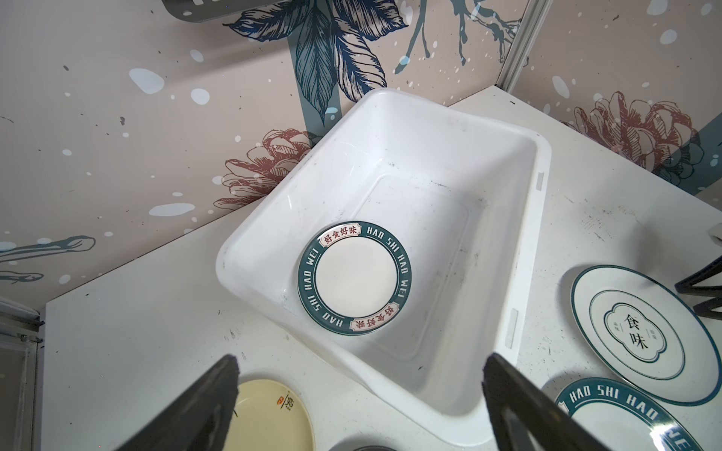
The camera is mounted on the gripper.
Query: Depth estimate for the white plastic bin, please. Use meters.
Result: 0.546
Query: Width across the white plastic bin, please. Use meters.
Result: 0.320
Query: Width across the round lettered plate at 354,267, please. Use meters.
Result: 0.177
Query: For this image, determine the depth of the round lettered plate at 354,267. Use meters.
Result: 0.419
